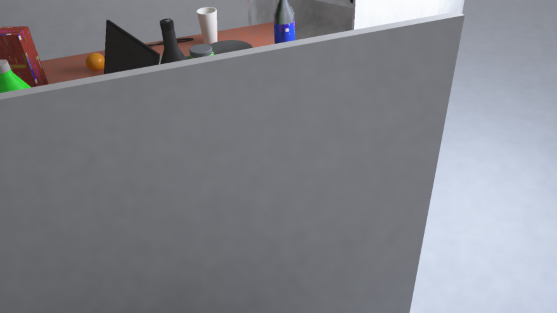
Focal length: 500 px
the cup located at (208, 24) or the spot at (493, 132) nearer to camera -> The cup located at (208, 24).
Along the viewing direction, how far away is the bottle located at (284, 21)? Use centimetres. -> Roughly 153 cm.
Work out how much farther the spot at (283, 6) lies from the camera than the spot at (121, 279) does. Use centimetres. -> Roughly 59 cm.
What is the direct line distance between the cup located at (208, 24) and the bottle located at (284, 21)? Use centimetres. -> Roughly 30 cm.
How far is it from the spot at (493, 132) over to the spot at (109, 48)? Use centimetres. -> Roughly 199 cm.
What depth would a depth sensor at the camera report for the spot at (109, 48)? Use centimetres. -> Roughly 145 cm.
